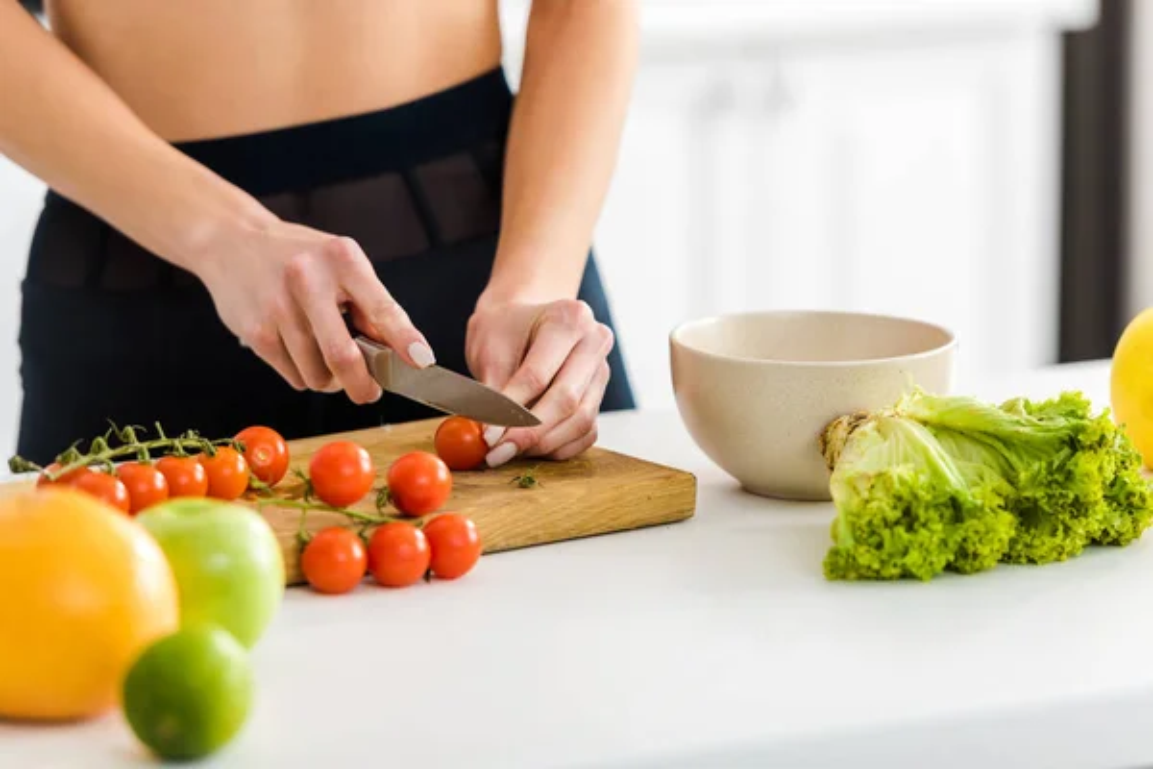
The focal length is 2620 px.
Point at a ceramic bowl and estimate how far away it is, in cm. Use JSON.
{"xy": [796, 385], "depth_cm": 141.8}
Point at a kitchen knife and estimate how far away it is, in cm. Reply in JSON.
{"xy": [442, 389], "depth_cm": 144.6}
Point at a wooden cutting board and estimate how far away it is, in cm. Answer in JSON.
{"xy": [504, 500], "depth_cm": 138.7}
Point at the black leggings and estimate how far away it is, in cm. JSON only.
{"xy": [306, 179], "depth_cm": 178.2}
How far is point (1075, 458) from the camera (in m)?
1.317
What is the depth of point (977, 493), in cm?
130.2
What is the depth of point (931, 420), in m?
1.340
